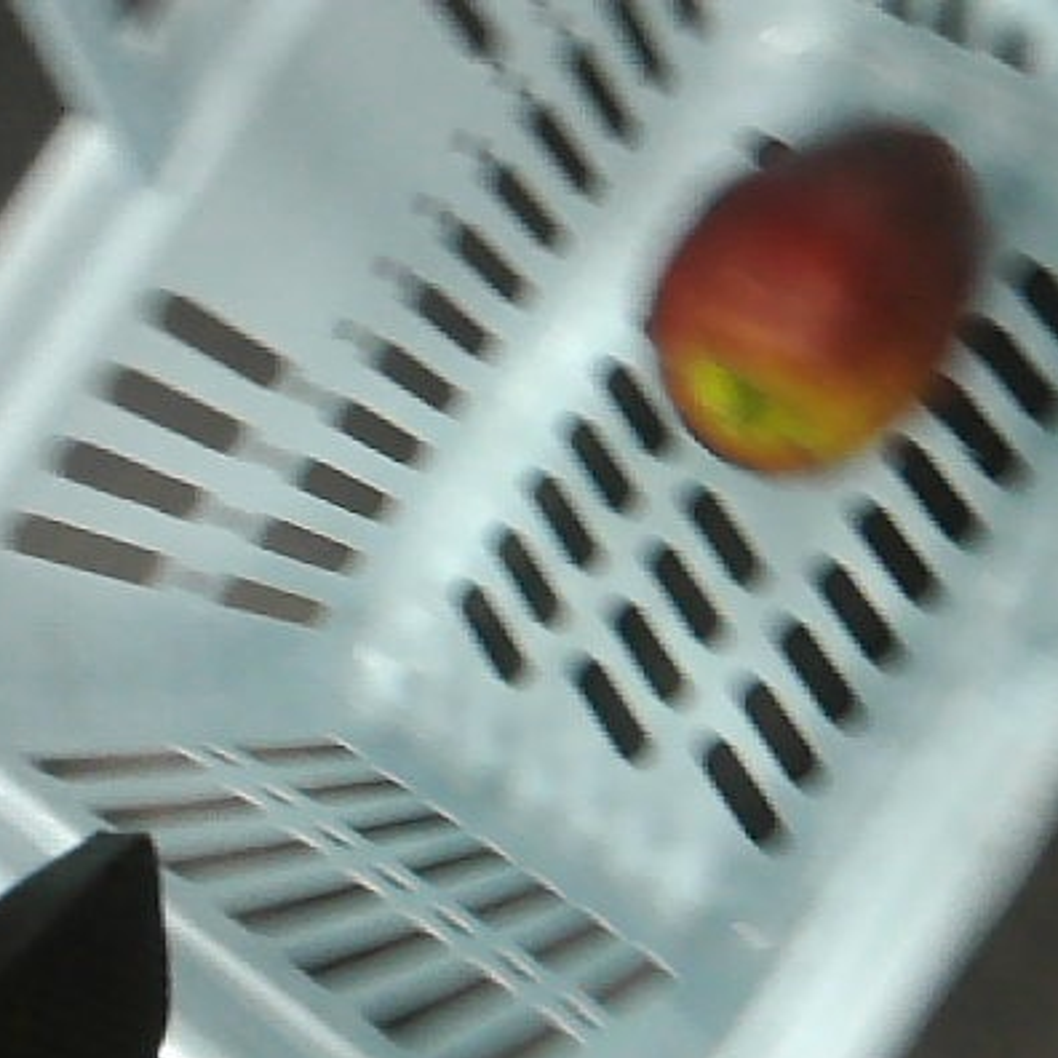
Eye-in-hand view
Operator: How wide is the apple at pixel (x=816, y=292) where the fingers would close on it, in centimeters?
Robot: About 8.3 cm.
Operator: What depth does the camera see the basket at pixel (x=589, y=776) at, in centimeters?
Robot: Roughly 34.1 cm from the viewpoint.
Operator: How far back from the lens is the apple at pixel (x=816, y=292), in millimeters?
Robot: The apple at pixel (x=816, y=292) sits about 296 mm away.
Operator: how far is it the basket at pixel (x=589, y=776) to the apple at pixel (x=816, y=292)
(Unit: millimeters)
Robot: Roughly 133 mm in a straight line.
